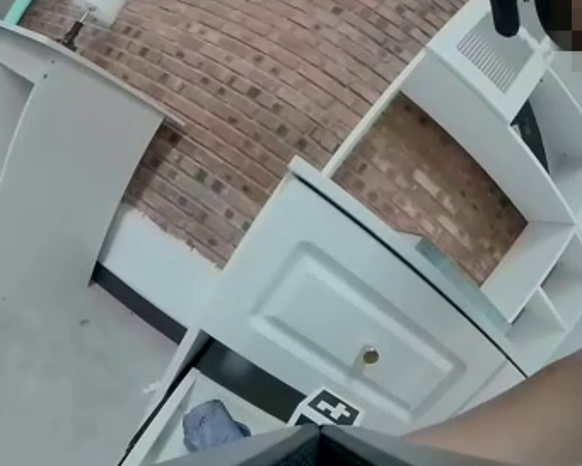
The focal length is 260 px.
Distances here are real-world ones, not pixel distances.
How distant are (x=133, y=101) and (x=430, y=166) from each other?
974 millimetres

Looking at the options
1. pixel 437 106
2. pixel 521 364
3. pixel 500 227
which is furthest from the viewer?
pixel 500 227

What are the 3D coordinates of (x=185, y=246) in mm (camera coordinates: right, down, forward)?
(-407, 41, 981)

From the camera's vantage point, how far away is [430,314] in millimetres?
269

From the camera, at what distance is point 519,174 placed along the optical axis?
672 mm

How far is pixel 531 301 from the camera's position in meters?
0.683

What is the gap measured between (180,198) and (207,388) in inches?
30.90

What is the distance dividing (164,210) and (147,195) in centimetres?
9.7

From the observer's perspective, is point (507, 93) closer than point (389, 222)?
Yes

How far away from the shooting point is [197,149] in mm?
967

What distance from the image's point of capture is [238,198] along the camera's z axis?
965 mm

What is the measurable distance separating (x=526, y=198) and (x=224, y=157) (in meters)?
1.085

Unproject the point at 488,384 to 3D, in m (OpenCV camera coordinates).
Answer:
(0.285, 0.202, 0.261)

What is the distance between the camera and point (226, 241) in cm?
97.7

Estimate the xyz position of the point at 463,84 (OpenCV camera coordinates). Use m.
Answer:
(0.436, -0.424, 0.595)

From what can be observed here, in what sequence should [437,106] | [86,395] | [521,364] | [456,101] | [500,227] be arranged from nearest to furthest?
1. [521,364]
2. [86,395]
3. [456,101]
4. [437,106]
5. [500,227]

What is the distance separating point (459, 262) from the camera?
2.933 ft

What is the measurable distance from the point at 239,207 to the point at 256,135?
26.4cm

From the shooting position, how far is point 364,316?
279 millimetres

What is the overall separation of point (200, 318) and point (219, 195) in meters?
0.729

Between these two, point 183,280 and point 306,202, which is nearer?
point 306,202

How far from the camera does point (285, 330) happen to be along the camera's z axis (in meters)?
0.291

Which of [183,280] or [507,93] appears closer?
[507,93]
